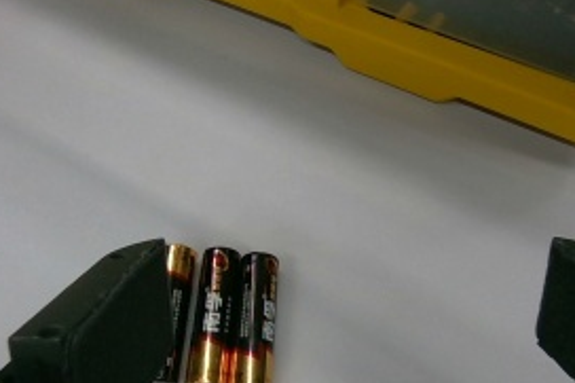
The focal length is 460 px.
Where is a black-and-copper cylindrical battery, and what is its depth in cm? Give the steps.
Pixel: (218, 276)
Endpoints: (196, 316), (235, 322)
Span in the image = sqrt((235 - 196)**2 + (322 - 316)**2) = 39 px
True span ~ 1.4 cm
Distance from the camera = focal length * true span / span in the image = 460 * 1.4 / 39 = 16.5 cm
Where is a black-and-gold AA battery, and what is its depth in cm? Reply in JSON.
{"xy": [250, 375], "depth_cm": 14.8}
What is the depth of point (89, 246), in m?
0.182
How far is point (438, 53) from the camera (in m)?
0.192
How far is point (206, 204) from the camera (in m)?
0.189
